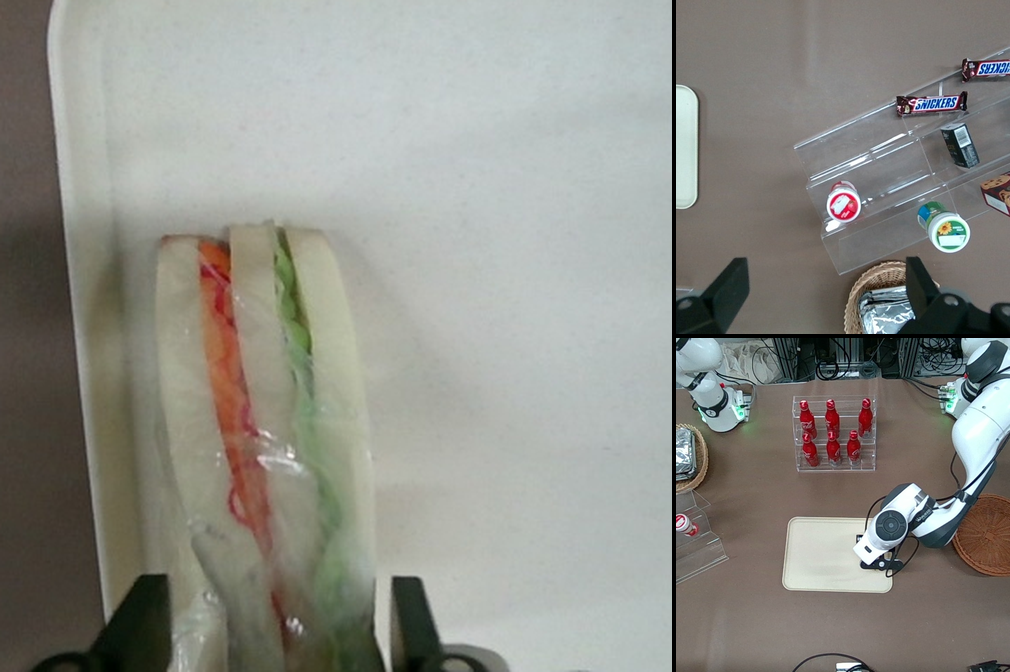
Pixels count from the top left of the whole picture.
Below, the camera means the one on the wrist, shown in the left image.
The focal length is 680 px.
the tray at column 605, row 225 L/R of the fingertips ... right
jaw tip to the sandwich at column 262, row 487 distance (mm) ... 36
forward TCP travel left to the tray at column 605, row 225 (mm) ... 50
